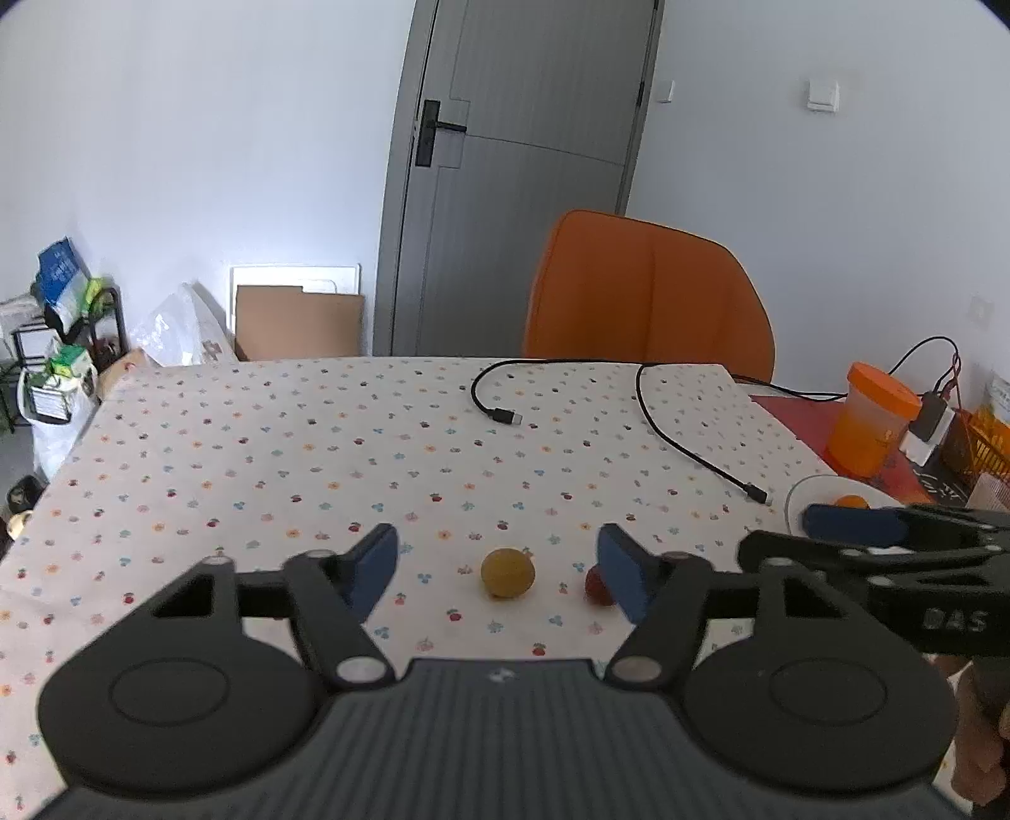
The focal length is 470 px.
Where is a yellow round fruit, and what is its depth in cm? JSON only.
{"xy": [507, 573], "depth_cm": 22.5}
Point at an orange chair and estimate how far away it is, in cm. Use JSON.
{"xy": [651, 297], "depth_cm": 71.7}
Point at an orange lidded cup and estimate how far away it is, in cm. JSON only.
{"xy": [875, 420], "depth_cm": 37.9}
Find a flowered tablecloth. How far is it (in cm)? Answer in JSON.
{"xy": [379, 455], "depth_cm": 31.5}
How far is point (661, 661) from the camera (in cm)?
6.1
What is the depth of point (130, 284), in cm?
120.5
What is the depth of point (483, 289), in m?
1.612
